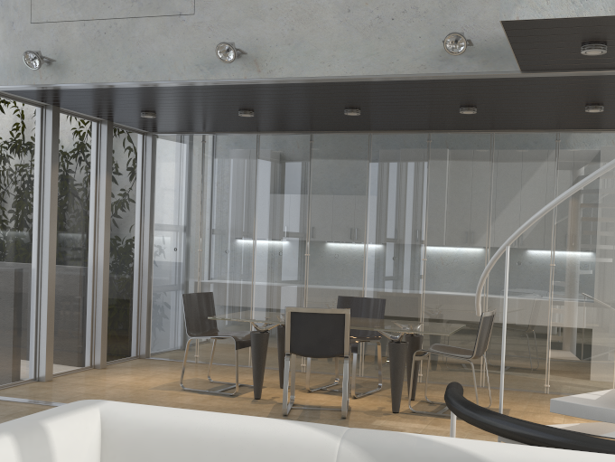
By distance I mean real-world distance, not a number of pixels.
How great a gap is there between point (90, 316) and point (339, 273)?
2745 millimetres

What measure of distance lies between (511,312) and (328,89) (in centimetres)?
325

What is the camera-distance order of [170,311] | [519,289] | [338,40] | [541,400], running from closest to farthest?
[338,40] < [541,400] < [519,289] < [170,311]

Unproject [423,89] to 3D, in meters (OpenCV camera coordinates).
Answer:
(0.91, -1.11, 6.32)

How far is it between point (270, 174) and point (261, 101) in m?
2.03

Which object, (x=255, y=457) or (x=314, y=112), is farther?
(x=314, y=112)

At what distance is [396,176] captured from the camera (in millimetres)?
8668

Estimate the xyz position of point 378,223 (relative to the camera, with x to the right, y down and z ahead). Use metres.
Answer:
(0.78, -0.08, 8.74)

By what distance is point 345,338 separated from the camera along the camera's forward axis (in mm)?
6616

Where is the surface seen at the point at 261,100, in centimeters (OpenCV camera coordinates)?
(-40, -115, 718)

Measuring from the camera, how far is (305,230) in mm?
8984

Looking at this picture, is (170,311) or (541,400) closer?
(541,400)

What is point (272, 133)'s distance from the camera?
917 centimetres

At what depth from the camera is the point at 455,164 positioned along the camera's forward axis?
845 cm

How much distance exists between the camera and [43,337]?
7956 millimetres

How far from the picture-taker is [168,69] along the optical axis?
6.51 metres

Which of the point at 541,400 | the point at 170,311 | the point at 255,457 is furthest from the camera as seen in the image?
the point at 170,311

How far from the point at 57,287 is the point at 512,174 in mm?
4810

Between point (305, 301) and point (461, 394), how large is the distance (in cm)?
491

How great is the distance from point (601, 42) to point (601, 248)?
3.68m

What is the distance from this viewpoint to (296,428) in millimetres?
3184

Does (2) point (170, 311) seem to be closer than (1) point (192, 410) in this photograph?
No

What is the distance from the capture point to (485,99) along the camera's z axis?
6.65m
